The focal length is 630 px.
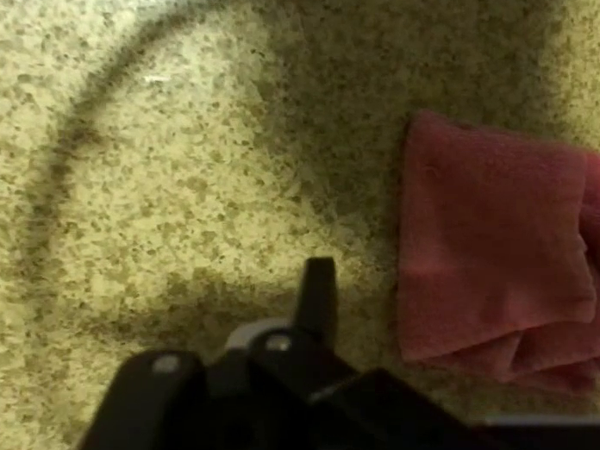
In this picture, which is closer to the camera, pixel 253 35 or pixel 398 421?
pixel 398 421

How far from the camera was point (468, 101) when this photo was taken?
1.091 ft

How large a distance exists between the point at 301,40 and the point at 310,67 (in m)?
0.014

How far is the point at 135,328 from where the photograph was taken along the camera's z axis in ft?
1.062

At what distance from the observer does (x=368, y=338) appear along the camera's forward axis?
345mm

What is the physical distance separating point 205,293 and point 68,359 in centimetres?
6.9

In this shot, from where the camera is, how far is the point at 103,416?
0.100 metres

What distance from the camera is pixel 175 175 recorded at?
315 millimetres

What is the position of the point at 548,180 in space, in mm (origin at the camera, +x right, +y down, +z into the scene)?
(129, -23, 315)

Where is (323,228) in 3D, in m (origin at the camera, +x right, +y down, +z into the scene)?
(0.013, 0.002, 0.331)

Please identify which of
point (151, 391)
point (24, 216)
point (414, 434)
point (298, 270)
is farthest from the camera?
point (298, 270)

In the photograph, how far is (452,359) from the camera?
13.49 inches

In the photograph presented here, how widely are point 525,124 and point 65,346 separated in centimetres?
26.2

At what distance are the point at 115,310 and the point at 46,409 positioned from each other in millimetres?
56

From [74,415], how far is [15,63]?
166mm

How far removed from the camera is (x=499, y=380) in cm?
35.4

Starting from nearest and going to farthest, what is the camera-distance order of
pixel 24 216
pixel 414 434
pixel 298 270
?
pixel 414 434 < pixel 24 216 < pixel 298 270

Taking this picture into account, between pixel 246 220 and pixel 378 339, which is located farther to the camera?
pixel 378 339

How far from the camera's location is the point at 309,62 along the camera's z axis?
0.316m

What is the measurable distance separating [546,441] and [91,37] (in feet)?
0.899

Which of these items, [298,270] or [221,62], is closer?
[221,62]

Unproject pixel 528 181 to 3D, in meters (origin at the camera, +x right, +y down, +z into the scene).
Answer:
(0.118, -0.023, 0.315)

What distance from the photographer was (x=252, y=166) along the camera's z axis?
1.050ft
